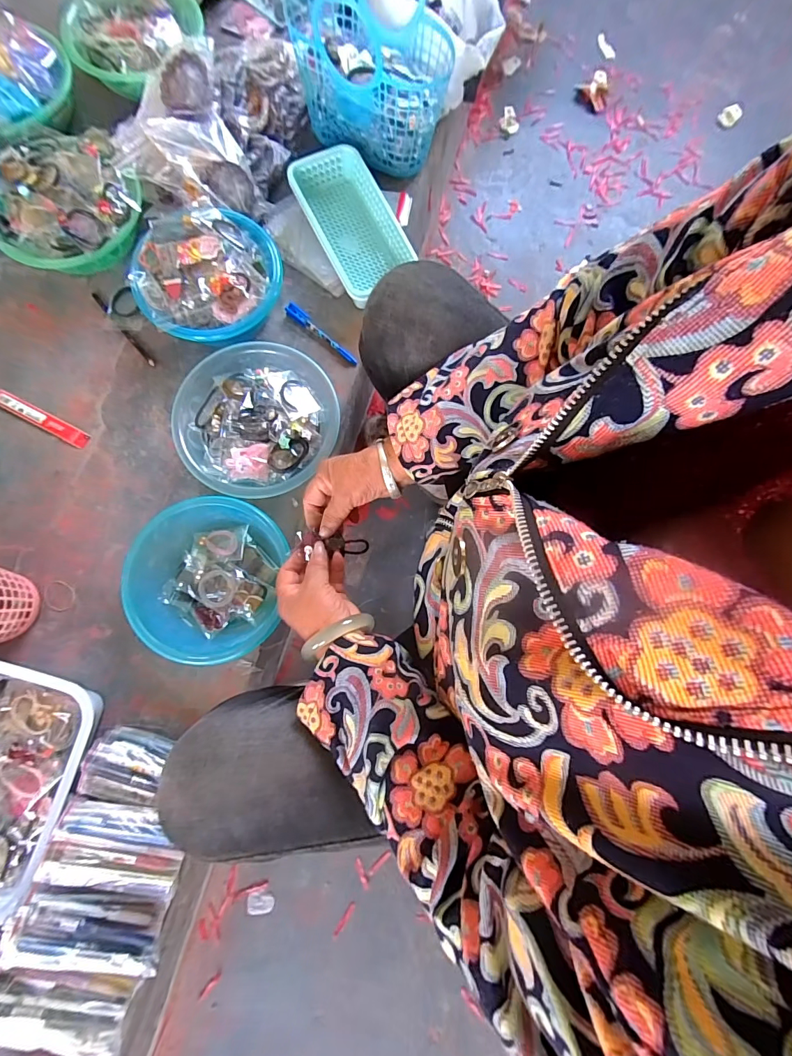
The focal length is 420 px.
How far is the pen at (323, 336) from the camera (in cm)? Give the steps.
Edge pixels: (285, 305), (356, 366)
True size across the line of sight ≈ 16.0 cm
Size in the image = √((356 − 285)² + (366 − 305)²) = 94 px
Distance from the camera = focal length × true size ÷ size in the image = 420 × 16.0 ÷ 94 = 71.5 cm
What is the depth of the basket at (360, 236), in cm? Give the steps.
Edge pixels: (291, 163), (365, 305)
True size across the line of sight ≈ 27.9 cm
Size in the image = √((365 − 291)² + (305 − 163)²) = 160 px
Distance from the camera = focal length × true size ÷ size in the image = 420 × 27.9 ÷ 160 = 73.2 cm
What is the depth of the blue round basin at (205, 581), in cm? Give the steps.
Edge pixels: (207, 495), (206, 666)
True size across the line of sight ≈ 24.7 cm
Size in the image = √((207 − 206)² + (666 − 495)²) = 171 px
Distance from the camera = focal length × true size ÷ size in the image = 420 × 24.7 ÷ 171 = 60.7 cm
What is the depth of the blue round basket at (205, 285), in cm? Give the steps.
Edge pixels: (128, 276), (283, 276)
True size across the line of sight ≈ 25.4 cm
Size in the image = 283 − 128 = 155 px
Distance from the camera = focal length × true size ÷ size in the image = 420 × 25.4 ÷ 155 = 68.8 cm
